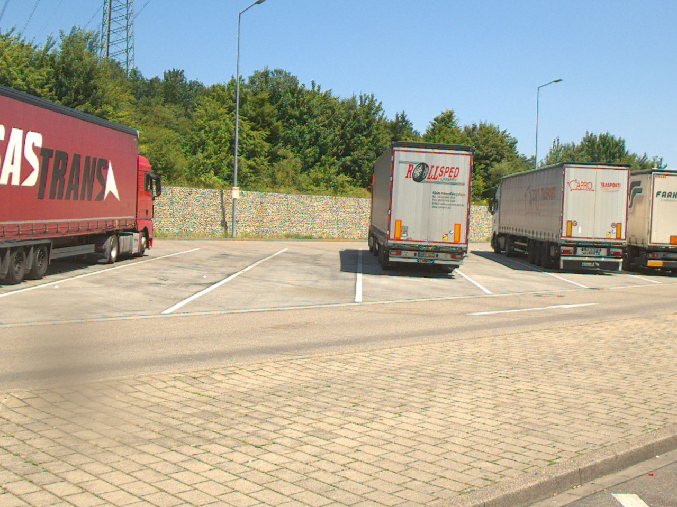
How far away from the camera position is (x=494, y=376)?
329 inches

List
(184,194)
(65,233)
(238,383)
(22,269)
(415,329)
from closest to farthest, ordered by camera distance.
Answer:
1. (238,383)
2. (415,329)
3. (22,269)
4. (65,233)
5. (184,194)

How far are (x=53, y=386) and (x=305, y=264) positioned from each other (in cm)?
2210

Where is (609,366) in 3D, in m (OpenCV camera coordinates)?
(2.94, 1.17, 9.19)

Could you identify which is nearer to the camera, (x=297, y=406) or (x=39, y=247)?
(x=297, y=406)

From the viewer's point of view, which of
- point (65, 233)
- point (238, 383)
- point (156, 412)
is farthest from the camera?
point (65, 233)

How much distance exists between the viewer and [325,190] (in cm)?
5763

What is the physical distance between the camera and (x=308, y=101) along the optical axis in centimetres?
5765

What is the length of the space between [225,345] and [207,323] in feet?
9.86

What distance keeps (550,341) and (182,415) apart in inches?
236

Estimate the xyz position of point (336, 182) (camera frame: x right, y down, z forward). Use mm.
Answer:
(-151, -4633, 58341)

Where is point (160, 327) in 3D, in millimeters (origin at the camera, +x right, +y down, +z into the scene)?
(-2724, 1079, 13254)

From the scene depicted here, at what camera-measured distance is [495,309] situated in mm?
17272

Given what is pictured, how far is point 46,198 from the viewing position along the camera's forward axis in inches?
809

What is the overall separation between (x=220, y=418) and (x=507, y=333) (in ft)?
20.2

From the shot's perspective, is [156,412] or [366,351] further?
[366,351]

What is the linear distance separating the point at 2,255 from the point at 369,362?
40.1 feet

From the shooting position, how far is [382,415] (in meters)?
6.71

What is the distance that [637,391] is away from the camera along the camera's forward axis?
7.87 meters

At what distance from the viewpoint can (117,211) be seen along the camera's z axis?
86.5 ft

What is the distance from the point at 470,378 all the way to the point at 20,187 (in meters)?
13.7

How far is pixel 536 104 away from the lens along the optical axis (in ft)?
224

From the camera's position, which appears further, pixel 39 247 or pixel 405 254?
pixel 405 254
